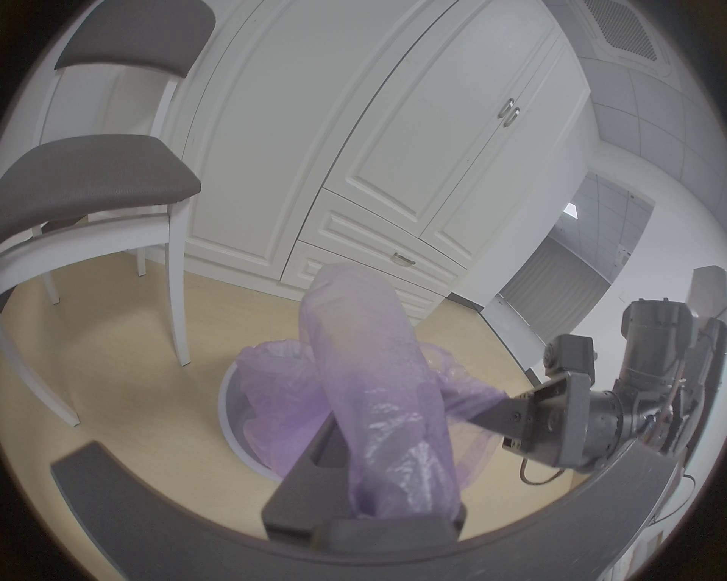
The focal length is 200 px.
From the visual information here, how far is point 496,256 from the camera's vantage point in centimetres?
177.3

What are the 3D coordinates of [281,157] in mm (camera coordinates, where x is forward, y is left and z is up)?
(430, 215, 351)

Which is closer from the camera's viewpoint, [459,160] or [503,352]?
[459,160]

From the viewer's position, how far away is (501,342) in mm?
1973

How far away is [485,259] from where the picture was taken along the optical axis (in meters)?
1.744

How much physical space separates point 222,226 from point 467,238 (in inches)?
36.21

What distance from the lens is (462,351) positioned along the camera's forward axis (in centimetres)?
122.9

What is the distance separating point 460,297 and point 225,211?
216.2 cm

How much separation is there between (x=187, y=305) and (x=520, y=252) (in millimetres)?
2742

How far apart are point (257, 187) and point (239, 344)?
1.471 ft

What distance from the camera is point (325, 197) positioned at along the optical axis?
1.751ft

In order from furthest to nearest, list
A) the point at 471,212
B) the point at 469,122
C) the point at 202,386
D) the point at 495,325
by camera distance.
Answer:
1. the point at 495,325
2. the point at 471,212
3. the point at 469,122
4. the point at 202,386

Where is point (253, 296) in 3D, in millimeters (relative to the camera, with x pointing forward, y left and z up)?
(668, 404, -19)

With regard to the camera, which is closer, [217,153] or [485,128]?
[217,153]

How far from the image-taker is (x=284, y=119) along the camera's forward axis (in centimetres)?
37.0

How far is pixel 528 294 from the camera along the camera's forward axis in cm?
510.9

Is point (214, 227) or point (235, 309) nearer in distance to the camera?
point (214, 227)

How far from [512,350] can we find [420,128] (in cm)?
258.0

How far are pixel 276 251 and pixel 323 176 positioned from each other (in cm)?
28.1

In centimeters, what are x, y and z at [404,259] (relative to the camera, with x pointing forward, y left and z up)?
(75.1, -16.2, 12.4)

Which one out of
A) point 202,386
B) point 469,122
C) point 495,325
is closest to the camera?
point 202,386

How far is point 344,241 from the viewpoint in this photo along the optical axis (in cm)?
64.9

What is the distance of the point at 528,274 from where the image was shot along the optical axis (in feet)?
17.016
